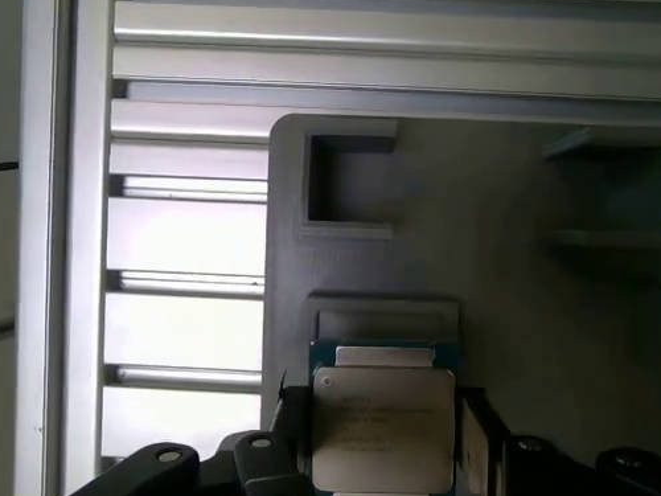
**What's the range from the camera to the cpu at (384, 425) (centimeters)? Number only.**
15.3

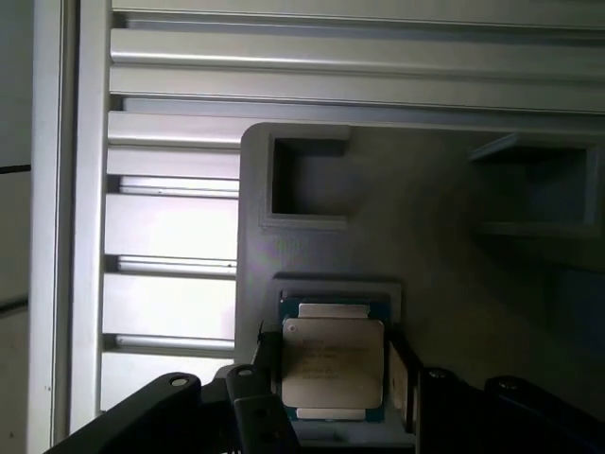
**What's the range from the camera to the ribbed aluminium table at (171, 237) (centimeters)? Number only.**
18.4

